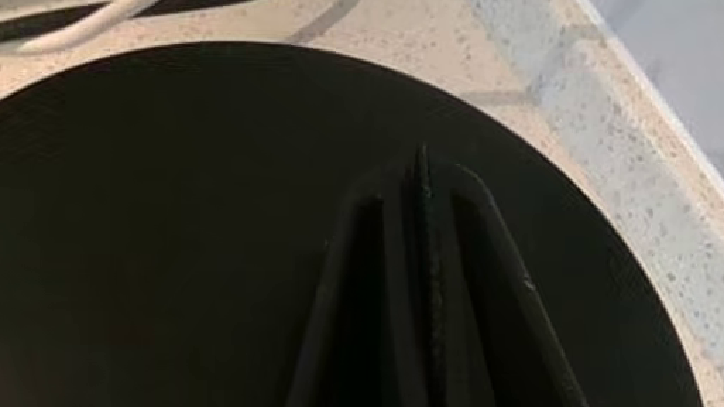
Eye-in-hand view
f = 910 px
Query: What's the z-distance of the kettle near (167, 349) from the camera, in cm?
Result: I'd say 11.3 cm.
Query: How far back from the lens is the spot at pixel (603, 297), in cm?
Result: It's 13.4 cm away.
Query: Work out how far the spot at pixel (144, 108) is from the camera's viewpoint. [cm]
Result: The spot at pixel (144, 108) sits about 13.0 cm away.
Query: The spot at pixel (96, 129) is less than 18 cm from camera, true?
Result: yes
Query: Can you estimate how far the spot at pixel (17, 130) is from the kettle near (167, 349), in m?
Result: Roughly 0.037 m in a straight line.
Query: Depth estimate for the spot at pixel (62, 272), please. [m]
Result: Looks like 0.114 m.
